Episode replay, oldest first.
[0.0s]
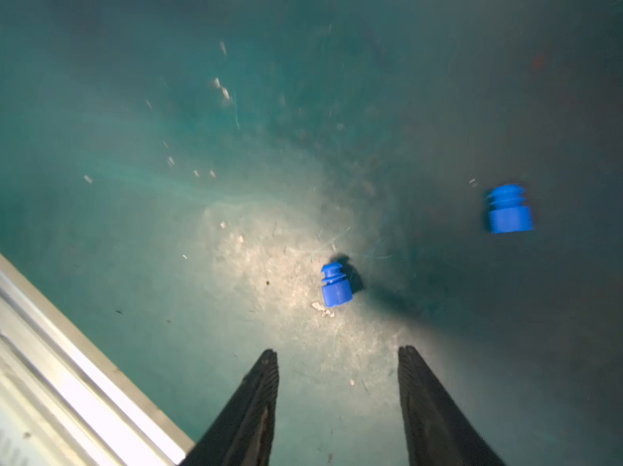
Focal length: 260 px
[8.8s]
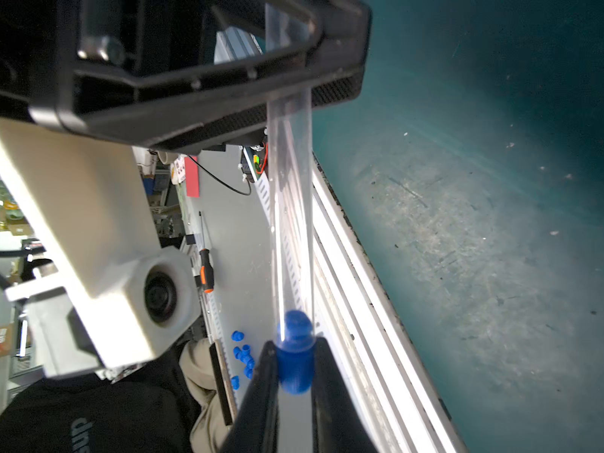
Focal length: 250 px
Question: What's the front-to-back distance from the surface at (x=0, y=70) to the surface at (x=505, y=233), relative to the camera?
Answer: 121 mm

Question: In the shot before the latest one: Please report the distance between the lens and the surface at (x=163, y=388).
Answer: 197 mm

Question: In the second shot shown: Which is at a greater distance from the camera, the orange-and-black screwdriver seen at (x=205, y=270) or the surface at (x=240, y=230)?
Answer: The orange-and-black screwdriver seen at (x=205, y=270)

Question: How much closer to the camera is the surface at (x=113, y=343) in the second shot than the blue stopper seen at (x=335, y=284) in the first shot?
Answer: 67 mm

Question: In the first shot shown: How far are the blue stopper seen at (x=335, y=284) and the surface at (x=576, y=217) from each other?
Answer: 122 mm

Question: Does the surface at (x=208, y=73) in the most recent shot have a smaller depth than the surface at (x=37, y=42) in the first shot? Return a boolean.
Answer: True

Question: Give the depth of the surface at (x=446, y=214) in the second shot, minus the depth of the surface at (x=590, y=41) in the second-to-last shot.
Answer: 93 mm

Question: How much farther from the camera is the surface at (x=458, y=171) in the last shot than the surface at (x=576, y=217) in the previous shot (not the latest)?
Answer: 78 mm

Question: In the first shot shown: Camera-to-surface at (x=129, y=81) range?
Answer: 192 mm

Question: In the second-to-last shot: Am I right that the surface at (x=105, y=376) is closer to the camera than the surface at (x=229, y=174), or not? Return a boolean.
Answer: False

